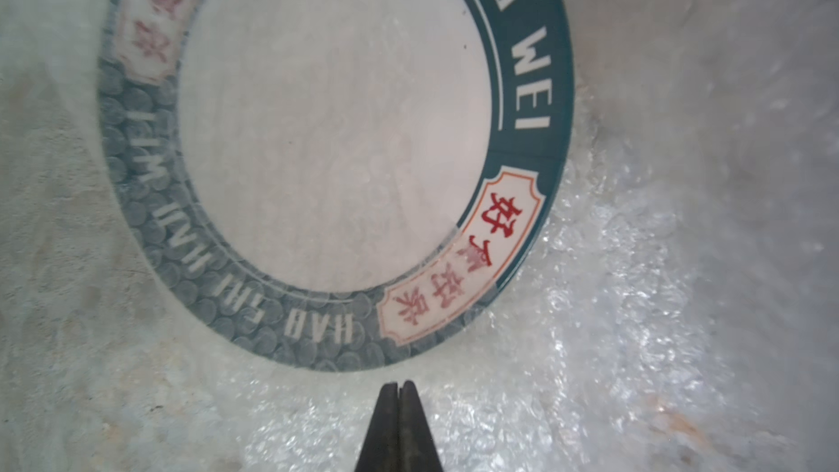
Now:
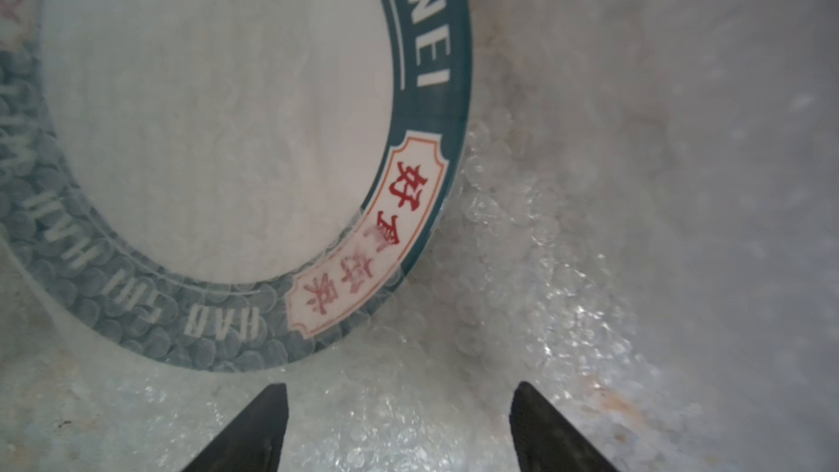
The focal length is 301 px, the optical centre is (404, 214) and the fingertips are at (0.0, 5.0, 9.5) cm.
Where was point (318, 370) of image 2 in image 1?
[409, 373]
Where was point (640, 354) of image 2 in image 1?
[704, 380]
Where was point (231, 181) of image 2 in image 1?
[335, 201]
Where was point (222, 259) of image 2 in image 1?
[322, 269]
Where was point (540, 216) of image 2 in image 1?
[615, 247]
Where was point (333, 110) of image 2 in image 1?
[434, 144]
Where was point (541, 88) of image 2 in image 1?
[626, 135]
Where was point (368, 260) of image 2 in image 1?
[459, 278]
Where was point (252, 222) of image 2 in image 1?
[351, 238]
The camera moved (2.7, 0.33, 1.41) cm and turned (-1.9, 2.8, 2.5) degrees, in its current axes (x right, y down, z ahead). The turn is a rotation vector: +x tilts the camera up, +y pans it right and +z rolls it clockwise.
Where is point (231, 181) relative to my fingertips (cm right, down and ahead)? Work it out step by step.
Match in image 1: (335, 201)
Lens distortion: small
Corrected for the turn = (335, 201) rotated by (1.9, -2.8, -2.5) degrees = (318, 194)
Disparity in x = 318 - 231 = 87 px
Pixels from centre = 318 - 404 = -86 px
Depth = (focal length * move right - pixels from centre * move ahead) / disparity = (301 * 2.7 - (-86) * 1.41) / 87 = (812.7 - (-121.26)) / 87 = 933.96 / 87 = 10.7 cm
Right of the camera = (x - centre x) * depth / focal length = (231 - 404) * 10.7 / 301 = -6.1 cm
Down from the camera = (y - centre y) * depth / focal length = (181 - 214) * 10.7 / 301 = -1.2 cm
From the fingertips = (right, down, depth) - fingertips = (-6.1, -1.2, 10.7) - (0.0, 5.0, 9.5) = (-6.1, -6.2, 1.2) cm
If I closed now, would that point be between the fingertips? no
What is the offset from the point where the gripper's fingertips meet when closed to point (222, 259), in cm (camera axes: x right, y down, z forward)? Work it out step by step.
Match in image 1: (322, 269)
Lens distortion: small
Corrected for the turn = (322, 269) rotated by (1.9, -2.8, -2.5) degrees = (309, 263)
Disparity in x = 309 - 222 = 87 px
Pixels from centre = 309 - 404 = -95 px
Depth = (focal length * move right - pixels from centre * move ahead) / disparity = (301 * 2.7 - (-95) * 1.41) / 87 = (812.7 - (-133.95)) / 87 = 946.65 / 87 = 10.9 cm
Right of the camera = (x - centre x) * depth / focal length = (222 - 404) * 10.9 / 301 = -6.6 cm
Down from the camera = (y - centre y) * depth / focal length = (259 - 214) * 10.9 / 301 = 1.6 cm
From the fingertips = (right, down, depth) - fingertips = (-6.6, 1.6, 10.9) - (0.0, 5.0, 9.5) = (-6.6, -3.4, 1.4) cm
If I closed now, would that point be between the fingertips? no
